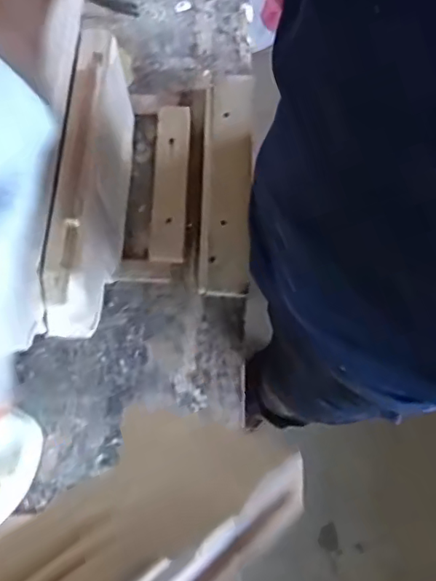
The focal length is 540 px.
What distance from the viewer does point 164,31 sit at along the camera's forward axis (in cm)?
75.8

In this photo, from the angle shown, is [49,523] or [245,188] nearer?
[49,523]

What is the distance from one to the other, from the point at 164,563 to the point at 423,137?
0.230 m

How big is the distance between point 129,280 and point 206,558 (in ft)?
1.501

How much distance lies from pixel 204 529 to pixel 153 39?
68.1 cm

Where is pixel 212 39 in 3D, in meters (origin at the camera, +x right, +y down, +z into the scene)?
(-0.009, -0.385, 0.755)

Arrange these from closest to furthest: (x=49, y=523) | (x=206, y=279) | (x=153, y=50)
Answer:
(x=49, y=523)
(x=206, y=279)
(x=153, y=50)

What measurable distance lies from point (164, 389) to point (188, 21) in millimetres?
531

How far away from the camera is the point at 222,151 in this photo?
0.686m

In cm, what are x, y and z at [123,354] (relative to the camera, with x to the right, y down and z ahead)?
(-11.6, 6.8, 69.3)

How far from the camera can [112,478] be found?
347mm

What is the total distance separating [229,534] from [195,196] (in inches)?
19.62

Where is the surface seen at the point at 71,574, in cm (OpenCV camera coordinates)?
(-6.6, 12.2, 27.5)

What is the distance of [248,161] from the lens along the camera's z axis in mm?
690

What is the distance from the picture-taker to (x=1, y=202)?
16.2 centimetres

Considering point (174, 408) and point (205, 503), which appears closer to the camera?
point (205, 503)

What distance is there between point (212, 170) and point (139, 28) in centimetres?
27.2

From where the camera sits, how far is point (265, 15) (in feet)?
4.540

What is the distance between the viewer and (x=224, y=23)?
75.9 cm

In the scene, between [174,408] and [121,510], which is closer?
[121,510]

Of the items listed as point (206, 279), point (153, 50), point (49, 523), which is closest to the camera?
point (49, 523)

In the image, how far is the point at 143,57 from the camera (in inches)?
29.57

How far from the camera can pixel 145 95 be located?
730mm
